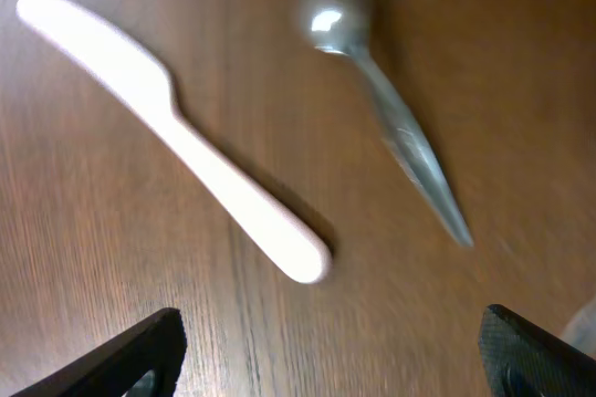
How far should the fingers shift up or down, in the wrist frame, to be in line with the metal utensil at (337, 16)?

The metal utensil at (337, 16) is 3.0 inches up.

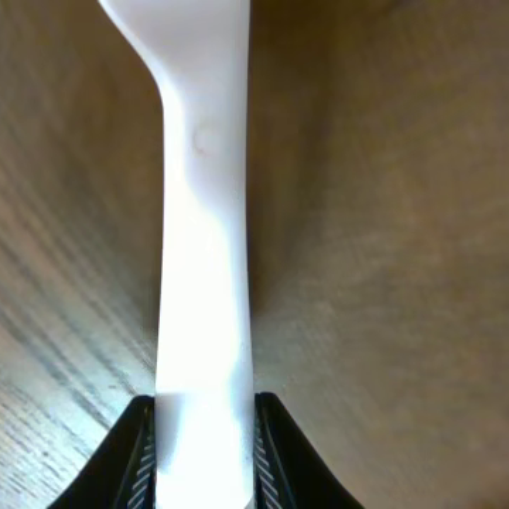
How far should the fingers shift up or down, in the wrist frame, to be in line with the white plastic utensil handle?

The white plastic utensil handle is 2.8 inches up.

